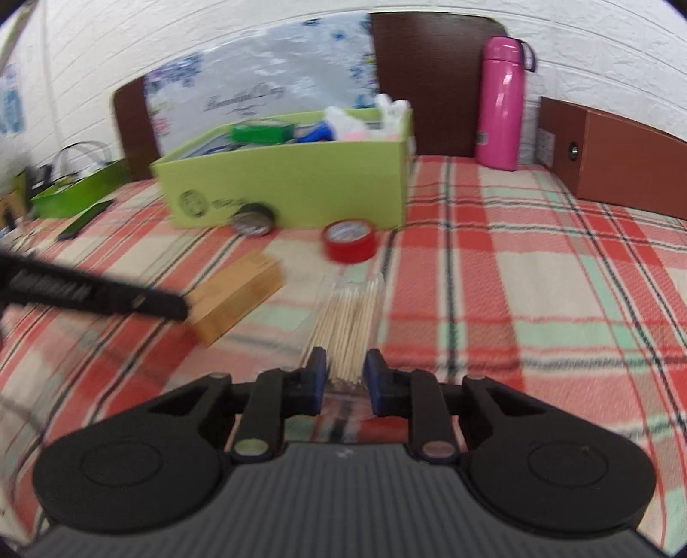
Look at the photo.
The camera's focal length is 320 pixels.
- Between saying the pink bottle at (502, 99) is on the photo's right and saying it is on the photo's left, which is accurate, the second or the first?
- The first.
- A tight bounding box around the pink bottle at (502, 99) must grow to also include the red tape roll at (349, 241). Which side edge has to be pushed outward, the left or right one?
- Left.
- Passing an item from the spot of the red tape roll at (349, 241) to the spot of the phone at (82, 221), which image direction does it move: left or right?
- Left.
- With x growing to the right, is centre_x minus the phone at (82, 221)'s x greater than zero?
- Yes.
